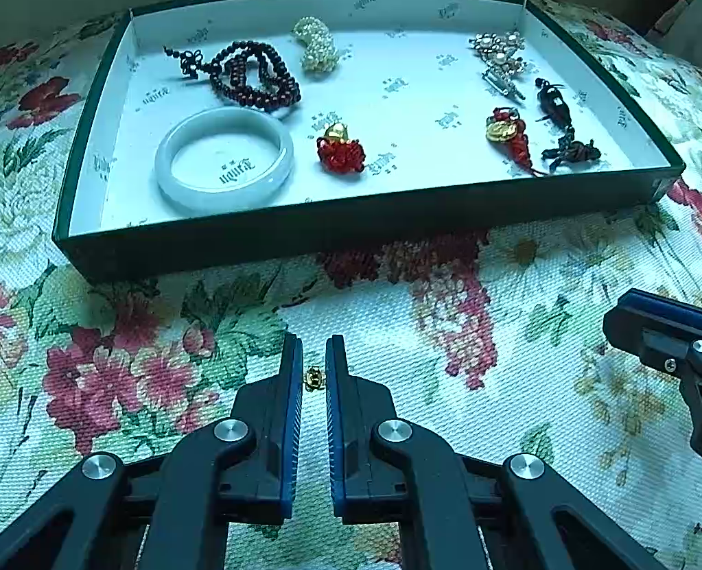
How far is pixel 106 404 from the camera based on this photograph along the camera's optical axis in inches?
5.40

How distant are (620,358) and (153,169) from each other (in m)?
0.25

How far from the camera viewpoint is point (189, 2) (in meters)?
0.24

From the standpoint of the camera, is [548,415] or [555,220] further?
[555,220]

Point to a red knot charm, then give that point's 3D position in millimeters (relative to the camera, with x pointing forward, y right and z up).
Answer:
(340,152), at (194, -4, 63)

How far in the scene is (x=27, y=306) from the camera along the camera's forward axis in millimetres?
149

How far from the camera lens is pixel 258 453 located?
79 millimetres

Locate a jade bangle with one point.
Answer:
[224,159]

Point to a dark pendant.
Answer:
[555,104]

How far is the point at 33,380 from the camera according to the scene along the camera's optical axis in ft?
0.45

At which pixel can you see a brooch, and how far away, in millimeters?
(500,48), 264 millimeters

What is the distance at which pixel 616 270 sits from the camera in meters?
0.19

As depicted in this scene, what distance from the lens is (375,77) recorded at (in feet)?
0.81

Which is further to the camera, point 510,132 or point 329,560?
point 510,132

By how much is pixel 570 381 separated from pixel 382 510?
4.93 inches

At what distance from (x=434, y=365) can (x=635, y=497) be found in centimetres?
11.4

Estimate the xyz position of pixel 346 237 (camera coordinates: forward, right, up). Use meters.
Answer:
(0.173, -0.002, 0.019)

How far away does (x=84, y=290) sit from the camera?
15.8 centimetres

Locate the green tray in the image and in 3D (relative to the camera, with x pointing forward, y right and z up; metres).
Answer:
[363,228], at (0.168, 0.005, 0.023)

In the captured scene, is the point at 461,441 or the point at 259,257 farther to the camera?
the point at 259,257

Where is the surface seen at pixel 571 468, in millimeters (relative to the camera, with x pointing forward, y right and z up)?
(142, 89, -75)

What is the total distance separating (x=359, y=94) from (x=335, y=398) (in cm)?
19.9
